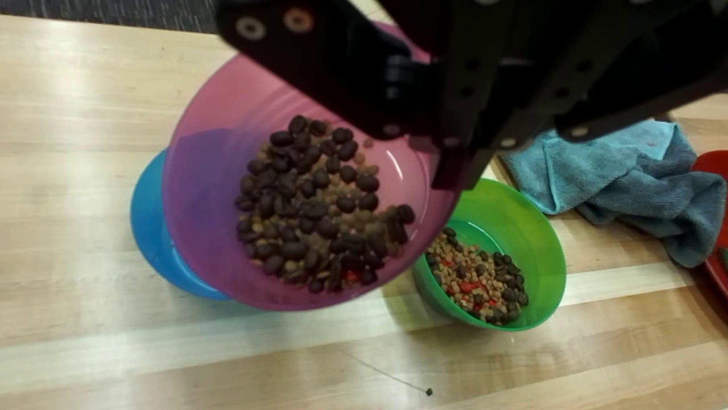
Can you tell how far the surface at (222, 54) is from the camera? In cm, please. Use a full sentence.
The photo places the surface at (222, 54) at a depth of 39.3 centimeters.
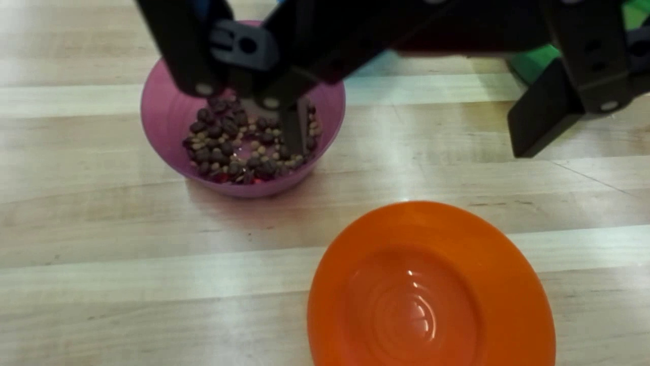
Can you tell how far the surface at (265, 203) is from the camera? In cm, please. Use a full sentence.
The photo places the surface at (265, 203) at a depth of 29.6 centimeters.
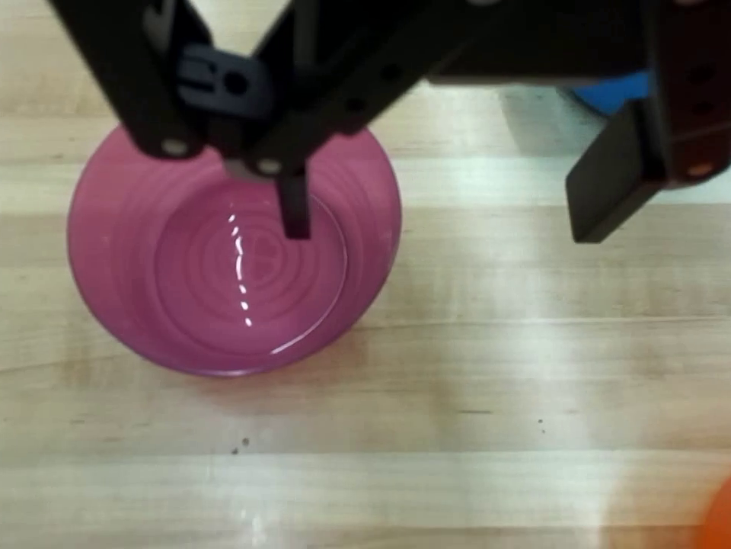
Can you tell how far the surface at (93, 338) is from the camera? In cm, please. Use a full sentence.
The photo places the surface at (93, 338) at a depth of 21.8 centimeters.
